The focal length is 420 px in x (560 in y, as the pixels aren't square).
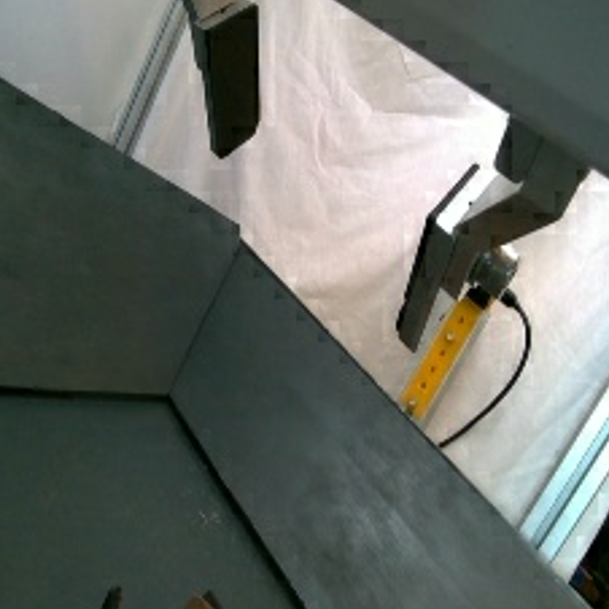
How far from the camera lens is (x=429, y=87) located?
672 mm

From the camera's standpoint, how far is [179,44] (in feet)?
2.999

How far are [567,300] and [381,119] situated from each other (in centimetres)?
34.4

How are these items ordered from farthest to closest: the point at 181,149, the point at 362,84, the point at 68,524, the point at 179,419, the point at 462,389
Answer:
the point at 181,149, the point at 362,84, the point at 462,389, the point at 179,419, the point at 68,524

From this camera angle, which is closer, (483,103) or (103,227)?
(103,227)

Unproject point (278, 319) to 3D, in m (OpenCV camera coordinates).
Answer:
(-0.035, 0.015, 0.568)

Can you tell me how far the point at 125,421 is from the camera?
1.399ft

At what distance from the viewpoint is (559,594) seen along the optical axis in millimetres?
409

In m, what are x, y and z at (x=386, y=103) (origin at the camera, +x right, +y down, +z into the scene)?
(0.135, -0.249, 0.700)

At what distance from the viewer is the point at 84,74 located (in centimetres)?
87.0

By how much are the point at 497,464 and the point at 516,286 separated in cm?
17.3

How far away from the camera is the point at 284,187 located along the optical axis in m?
0.733

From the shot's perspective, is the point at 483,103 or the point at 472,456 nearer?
the point at 472,456

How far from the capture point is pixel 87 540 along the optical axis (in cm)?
30.3

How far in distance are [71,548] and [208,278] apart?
1.083 ft

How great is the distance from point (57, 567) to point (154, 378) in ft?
0.719

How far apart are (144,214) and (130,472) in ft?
0.743

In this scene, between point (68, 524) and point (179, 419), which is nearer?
point (68, 524)

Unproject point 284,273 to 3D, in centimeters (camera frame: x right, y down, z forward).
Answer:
(-3.3, -3.8, 69.2)

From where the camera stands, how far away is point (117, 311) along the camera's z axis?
444mm

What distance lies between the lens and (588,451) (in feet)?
1.543

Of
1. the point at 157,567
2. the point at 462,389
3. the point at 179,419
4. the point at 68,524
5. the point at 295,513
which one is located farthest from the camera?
the point at 462,389

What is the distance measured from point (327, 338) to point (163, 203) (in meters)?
0.245
